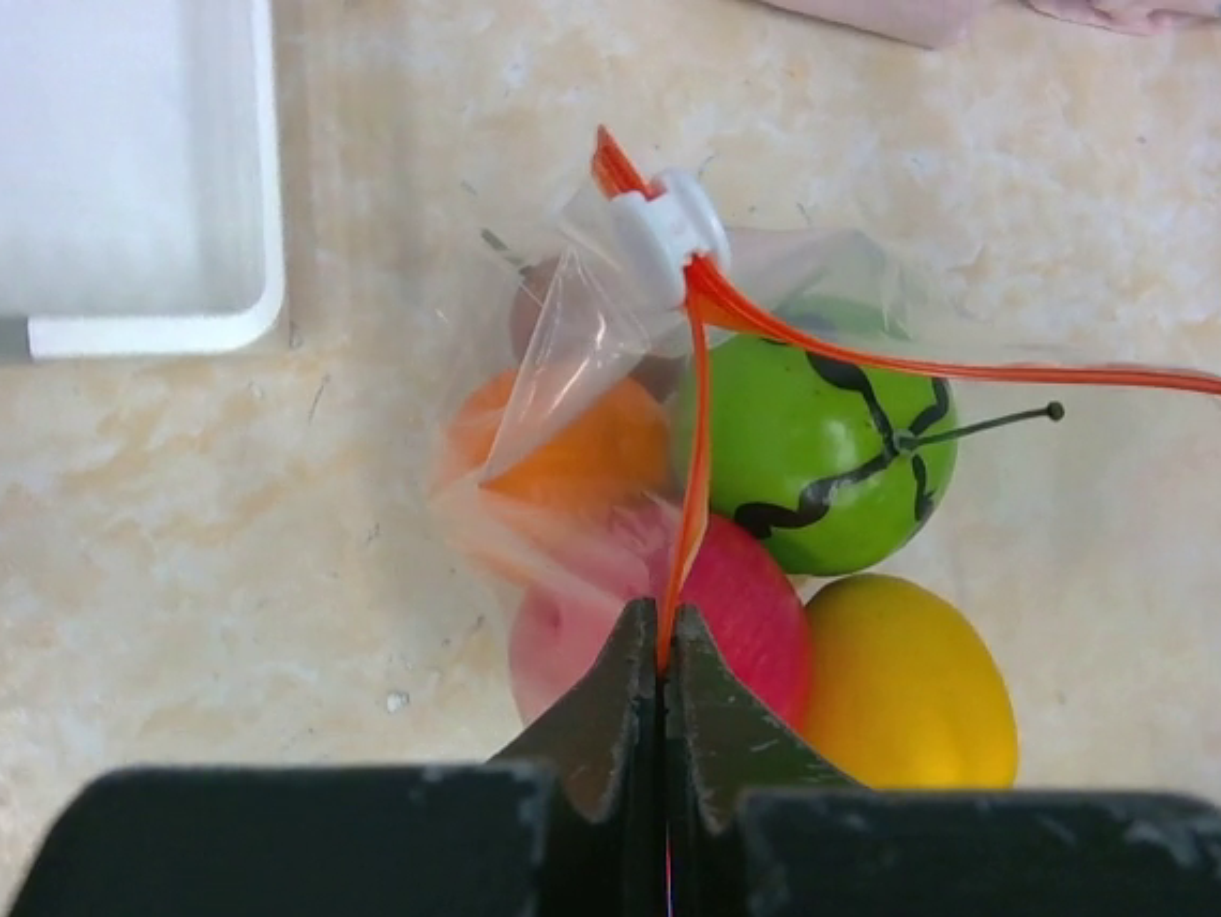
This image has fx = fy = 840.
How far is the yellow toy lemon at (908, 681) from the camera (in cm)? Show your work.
Physical span ≈ 5.3 cm
Endpoints: (812, 681), (1003, 681)
Apparent span = 1003 - 812 = 191 px
Distance from the camera = focal length · physical span / apparent span = 840 · 5.3 / 191 = 23.3 cm
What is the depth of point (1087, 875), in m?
0.03
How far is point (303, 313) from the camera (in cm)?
31.9
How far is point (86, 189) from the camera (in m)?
0.30
